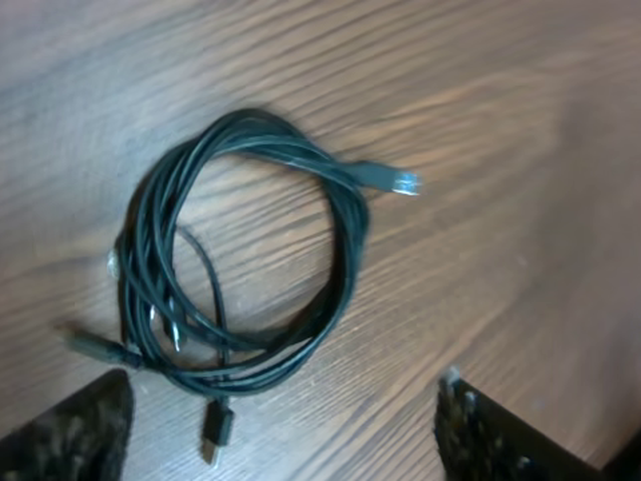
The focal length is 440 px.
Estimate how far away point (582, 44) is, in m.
0.359
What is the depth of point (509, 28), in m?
0.322
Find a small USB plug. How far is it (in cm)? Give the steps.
Position in the image: (375, 175)
Endpoints: (342, 167), (419, 186)
Apparent span = sqrt((419 - 342)^2 + (186 - 167)^2) = 79 px
Actual span ≈ 4.6 cm
Distance from the camera = focal length * actual span / apparent span = 440 * 4.6 / 79 = 25.6 cm
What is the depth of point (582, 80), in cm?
36.1
